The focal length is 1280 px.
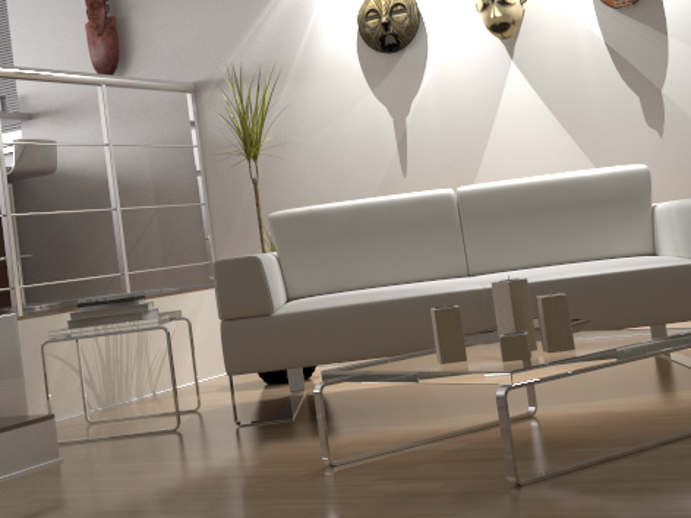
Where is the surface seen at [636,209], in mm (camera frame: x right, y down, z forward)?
(1080, -189, 4887)

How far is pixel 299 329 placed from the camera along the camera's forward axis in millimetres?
4296

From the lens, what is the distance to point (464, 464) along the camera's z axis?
10.6 feet

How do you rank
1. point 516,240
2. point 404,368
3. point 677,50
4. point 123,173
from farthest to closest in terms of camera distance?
point 123,173
point 677,50
point 516,240
point 404,368

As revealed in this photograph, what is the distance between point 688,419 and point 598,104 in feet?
7.77

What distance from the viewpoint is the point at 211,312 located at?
642cm

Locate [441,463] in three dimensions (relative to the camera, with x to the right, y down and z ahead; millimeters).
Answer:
(237, 510, 3298)

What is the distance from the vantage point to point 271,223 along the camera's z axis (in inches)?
196

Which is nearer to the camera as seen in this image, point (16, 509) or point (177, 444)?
point (16, 509)

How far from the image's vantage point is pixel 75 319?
15.0ft

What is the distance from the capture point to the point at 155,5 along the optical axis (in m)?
6.59

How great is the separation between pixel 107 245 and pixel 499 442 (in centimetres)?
377

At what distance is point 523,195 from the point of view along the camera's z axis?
4.93m

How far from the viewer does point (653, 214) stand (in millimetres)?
4881

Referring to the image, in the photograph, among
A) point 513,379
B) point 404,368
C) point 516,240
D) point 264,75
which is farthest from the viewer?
point 264,75

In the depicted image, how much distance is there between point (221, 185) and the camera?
21.3 feet

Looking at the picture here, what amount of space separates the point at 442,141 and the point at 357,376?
2.78 metres

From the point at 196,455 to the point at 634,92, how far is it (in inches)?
106

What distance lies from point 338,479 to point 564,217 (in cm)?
198

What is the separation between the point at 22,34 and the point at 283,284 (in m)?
2.98

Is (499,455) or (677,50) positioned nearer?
(499,455)

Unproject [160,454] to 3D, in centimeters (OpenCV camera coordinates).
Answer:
(-58, 61, 402)
